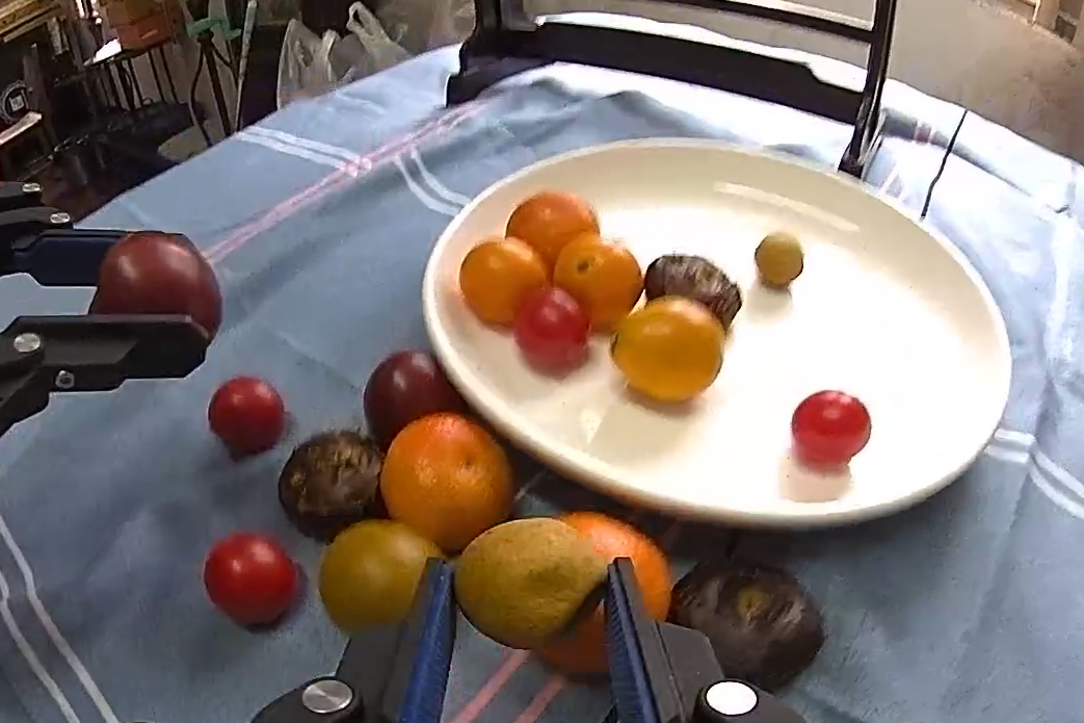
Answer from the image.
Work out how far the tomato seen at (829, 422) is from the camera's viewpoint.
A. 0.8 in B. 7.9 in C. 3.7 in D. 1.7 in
B. 7.9 in
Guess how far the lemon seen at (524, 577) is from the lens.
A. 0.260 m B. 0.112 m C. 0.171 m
B. 0.112 m
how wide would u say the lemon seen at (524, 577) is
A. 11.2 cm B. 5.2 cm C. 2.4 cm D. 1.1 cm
C. 2.4 cm
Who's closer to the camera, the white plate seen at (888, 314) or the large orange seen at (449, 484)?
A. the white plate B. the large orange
B. the large orange
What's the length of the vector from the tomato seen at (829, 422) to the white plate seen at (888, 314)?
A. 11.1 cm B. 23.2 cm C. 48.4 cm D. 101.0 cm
A. 11.1 cm
